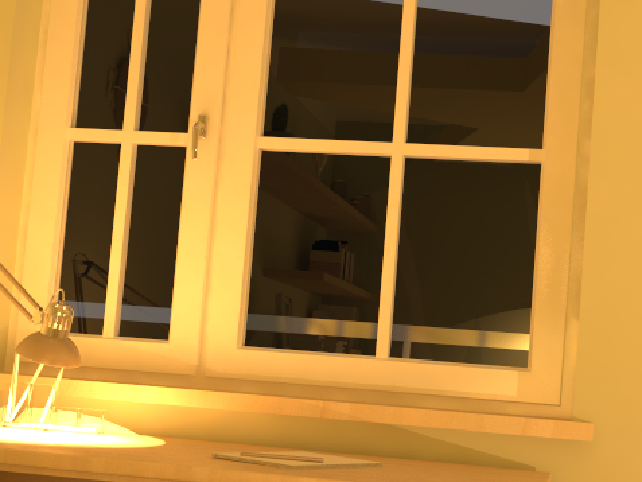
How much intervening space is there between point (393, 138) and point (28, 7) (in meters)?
1.04

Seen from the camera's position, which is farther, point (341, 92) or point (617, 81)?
point (341, 92)

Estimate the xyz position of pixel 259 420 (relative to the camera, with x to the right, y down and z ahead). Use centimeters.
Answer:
(-15, 43, 288)

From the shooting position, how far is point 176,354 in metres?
3.07

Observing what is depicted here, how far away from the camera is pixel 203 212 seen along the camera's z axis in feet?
10.2

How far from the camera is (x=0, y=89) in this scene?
313 centimetres

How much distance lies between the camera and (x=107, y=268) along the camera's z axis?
3.17 metres

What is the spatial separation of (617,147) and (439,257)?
52cm

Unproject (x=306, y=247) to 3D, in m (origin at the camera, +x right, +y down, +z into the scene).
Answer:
(-0.04, 0.02, 3.06)

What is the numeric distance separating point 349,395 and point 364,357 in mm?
103

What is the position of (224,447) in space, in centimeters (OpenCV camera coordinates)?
(-22, 47, 269)

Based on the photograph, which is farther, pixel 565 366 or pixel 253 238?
pixel 253 238

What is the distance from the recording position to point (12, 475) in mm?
2917

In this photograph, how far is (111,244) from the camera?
125 inches

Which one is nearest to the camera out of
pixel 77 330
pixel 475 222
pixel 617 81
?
pixel 617 81

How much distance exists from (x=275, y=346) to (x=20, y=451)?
925mm

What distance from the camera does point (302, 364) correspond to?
9.84 ft

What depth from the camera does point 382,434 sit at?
281cm

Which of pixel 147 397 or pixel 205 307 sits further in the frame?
pixel 205 307

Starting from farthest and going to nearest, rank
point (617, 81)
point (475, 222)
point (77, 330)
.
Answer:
point (77, 330), point (475, 222), point (617, 81)

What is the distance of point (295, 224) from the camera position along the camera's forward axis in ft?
10.1

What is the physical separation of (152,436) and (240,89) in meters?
0.92

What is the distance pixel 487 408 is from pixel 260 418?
21.9 inches
